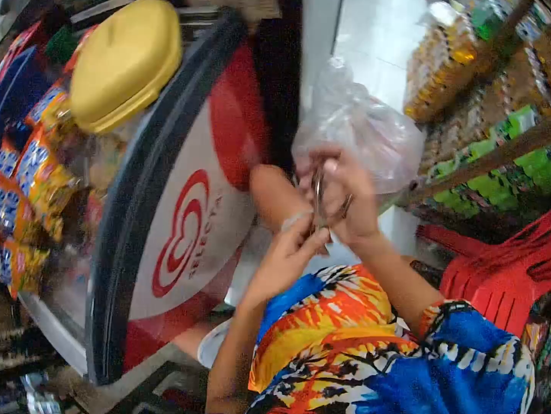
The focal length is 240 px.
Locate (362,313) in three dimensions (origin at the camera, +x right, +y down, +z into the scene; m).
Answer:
(0.143, 0.177, 0.341)

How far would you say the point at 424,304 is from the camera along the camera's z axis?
10.66 inches

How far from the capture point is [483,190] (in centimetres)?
50.0

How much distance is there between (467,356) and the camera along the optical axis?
0.113 metres

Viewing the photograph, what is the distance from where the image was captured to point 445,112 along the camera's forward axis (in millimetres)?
794

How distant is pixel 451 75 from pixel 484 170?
0.513 metres

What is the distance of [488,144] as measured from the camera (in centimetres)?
43.8

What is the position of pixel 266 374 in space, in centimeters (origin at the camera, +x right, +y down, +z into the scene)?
(-1.9, 30.7, 35.2)

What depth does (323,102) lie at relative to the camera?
18.02 inches

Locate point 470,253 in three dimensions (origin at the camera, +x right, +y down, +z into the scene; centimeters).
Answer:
(62.0, 15.1, 54.3)

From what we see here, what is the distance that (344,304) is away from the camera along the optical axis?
1.170 feet

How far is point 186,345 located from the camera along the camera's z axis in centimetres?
68.8

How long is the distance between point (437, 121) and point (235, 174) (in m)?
0.973

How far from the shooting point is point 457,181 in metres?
0.590
